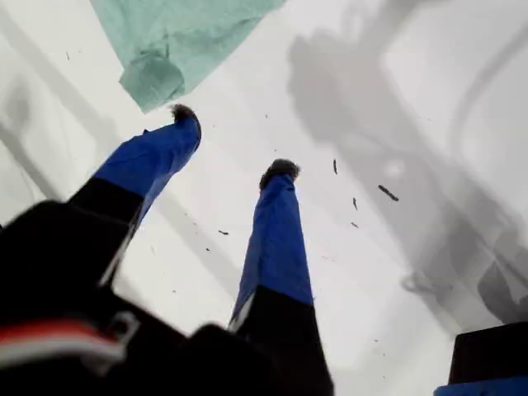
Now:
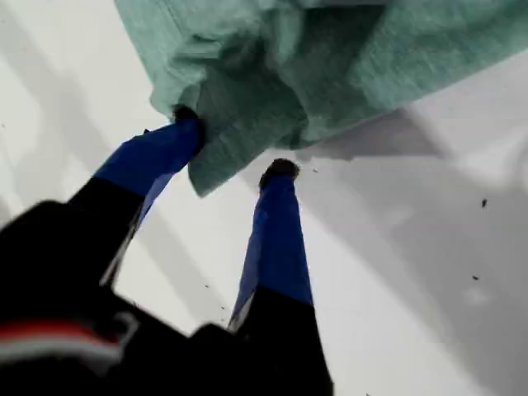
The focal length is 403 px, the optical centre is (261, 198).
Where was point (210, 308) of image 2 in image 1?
[201, 228]
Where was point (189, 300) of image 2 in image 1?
[189, 228]
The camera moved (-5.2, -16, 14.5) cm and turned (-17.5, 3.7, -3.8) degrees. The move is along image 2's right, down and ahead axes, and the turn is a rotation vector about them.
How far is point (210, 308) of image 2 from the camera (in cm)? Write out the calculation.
Match in image 1: (201, 228)
Lens distortion: small
Corrected for the turn = (201, 228) rotated by (17.5, -3.7, 3.8) degrees = (174, 98)
Parallax in y = 98 - 308 = -210 px
Pixels from centre = 98 - 198 = -100 px
Depth = (focal length * move down - pixels from centre * move ahead) / parallax = (403 * (-16) - (-100) * 14.5) / (-210) = (-6448 - (-1450)) / (-210) = -4998 / (-210) = 23.8 cm
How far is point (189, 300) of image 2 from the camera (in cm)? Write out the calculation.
Match in image 1: (189, 228)
Lens distortion: small
Corrected for the turn = (189, 228) rotated by (17.5, -3.7, 3.8) degrees = (162, 97)
Parallax in y = 97 - 300 = -203 px
Pixels from centre = 97 - 198 = -101 px
Depth = (focal length * move down - pixels from centre * move ahead) / parallax = (403 * (-16) - (-101) * 14.5) / (-203) = (-6448 - (-1464.5)) / (-203) = -4983.5 / (-203) = 24.5 cm
